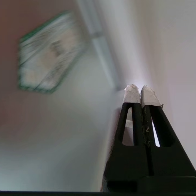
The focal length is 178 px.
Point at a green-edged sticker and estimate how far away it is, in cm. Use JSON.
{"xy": [49, 51], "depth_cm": 46.7}
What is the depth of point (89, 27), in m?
0.568
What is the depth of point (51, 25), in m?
0.460
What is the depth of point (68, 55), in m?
0.520
